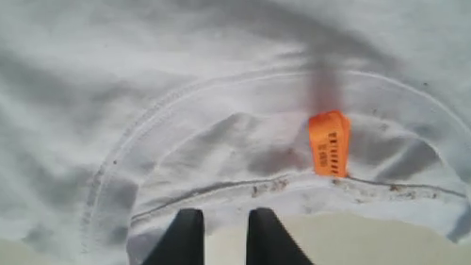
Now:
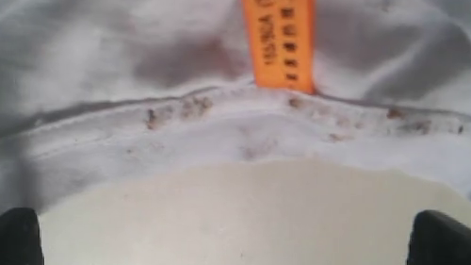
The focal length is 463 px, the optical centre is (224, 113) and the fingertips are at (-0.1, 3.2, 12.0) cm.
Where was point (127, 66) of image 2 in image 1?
[244, 165]
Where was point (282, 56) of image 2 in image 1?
[329, 163]
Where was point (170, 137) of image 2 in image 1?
[264, 201]
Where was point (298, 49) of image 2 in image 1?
[338, 161]
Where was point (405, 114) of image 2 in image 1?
[400, 188]
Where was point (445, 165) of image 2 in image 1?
[427, 217]
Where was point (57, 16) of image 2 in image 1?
[210, 141]
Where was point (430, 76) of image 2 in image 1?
[413, 166]
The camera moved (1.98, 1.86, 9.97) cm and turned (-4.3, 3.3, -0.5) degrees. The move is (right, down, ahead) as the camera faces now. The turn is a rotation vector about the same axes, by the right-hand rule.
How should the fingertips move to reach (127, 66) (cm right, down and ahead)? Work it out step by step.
In image 1: (244, 165)
Lens distortion: small
Corrected for the turn = (244, 165) rotated by (4.3, -3.3, 0.5) degrees = (217, 130)
Parallax in x = 217 - 127 = 90 px
Pixels from centre = 217 - 224 = -7 px
Depth = (focal length * move right - pixels from centre * move ahead) / parallax = (463 * 1.98 - (-7) * 9.97) / 90 = (916.74 - (-69.79)) / 90 = 986.53 / 90 = 11.0 cm
Right of the camera = (x - centre x) * depth / focal length = (127 - 224) * 11.0 / 463 = -2.3 cm
Down from the camera = (y - centre y) * depth / focal length = (66 - 113) * 11.0 / 463 = -1.1 cm
From the fingertips = (right, down, depth) - fingertips = (-2.3, -1.1, 11.0) - (-0.1, 3.2, 12.0) = (-2.2, -4.3, -1.0) cm
Would closing now pinch that exact spot? no
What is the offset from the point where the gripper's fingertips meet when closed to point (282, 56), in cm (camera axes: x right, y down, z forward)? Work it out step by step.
In image 1: (329, 163)
Lens distortion: small
Corrected for the turn = (329, 163) rotated by (4.3, -3.3, 0.5) degrees = (301, 128)
Parallax in y = 128 - 56 = 72 px
Pixels from centre = 128 - 113 = 15 px
Depth = (focal length * move down - pixels from centre * move ahead) / parallax = (463 * 1.86 - 15 * 9.97) / 72 = (861.18 - 149.55) / 72 = 711.63 / 72 = 9.9 cm
Right of the camera = (x - centre x) * depth / focal length = (282 - 224) * 9.9 / 463 = 1.2 cm
Down from the camera = (y - centre y) * depth / focal length = (56 - 113) * 9.9 / 463 = -1.2 cm
From the fingertips = (right, down, depth) - fingertips = (1.2, -1.2, 9.9) - (-0.1, 3.2, 12.0) = (1.3, -4.4, -2.1) cm
Would closing now pinch that exact spot? no
